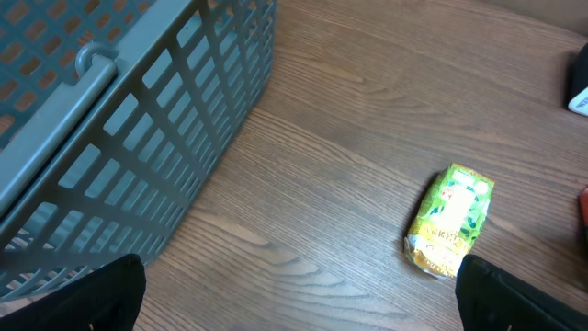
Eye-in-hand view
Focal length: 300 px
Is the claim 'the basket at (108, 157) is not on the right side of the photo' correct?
Yes.
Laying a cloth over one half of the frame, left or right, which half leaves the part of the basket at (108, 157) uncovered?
Right.
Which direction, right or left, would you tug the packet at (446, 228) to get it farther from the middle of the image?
Right.
